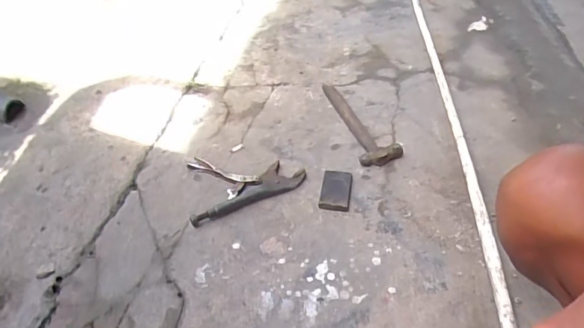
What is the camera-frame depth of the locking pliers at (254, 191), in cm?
83.1
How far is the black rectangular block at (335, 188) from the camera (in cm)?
81.0
